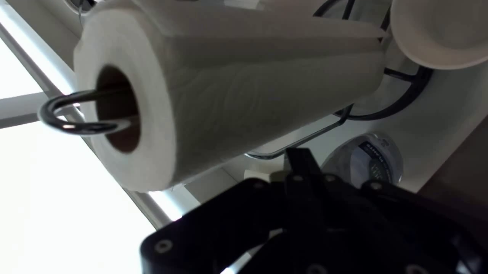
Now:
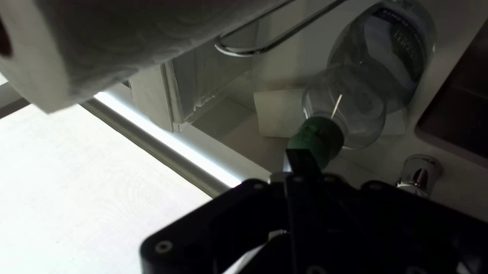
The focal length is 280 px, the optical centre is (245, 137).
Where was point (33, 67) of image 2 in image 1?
[144, 166]
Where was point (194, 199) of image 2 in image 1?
hidden
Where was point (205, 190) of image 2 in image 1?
hidden
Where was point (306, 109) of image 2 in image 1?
hidden
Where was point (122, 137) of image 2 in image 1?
[108, 176]
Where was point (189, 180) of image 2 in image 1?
hidden
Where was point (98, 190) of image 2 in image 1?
[67, 223]
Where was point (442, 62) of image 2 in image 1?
hidden
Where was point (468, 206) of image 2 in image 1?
out of view
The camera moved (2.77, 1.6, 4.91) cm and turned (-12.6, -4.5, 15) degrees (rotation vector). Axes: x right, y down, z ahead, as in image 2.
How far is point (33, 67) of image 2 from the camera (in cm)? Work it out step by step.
In image 1: (144, 166)
Lens distortion: small
With the camera's turn undone = (144, 166) rotated by (12.6, 4.5, -15) degrees = (171, 127)
Disparity in x = 171 − 33 = 138 px
Pixels from centre = 171 − 245 = -74 px
Depth = (focal length × move right − pixels from centre × move ahead) ÷ disparity = (280 × 2.77 − (-74) × 4.91) ÷ 138 = (775.6 − (-363.34)) ÷ 138 = 1138.94 ÷ 138 = 8.3 cm
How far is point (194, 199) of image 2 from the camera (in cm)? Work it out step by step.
In image 1: hidden, so can't triangulate
Depth ≈ 54.3 cm
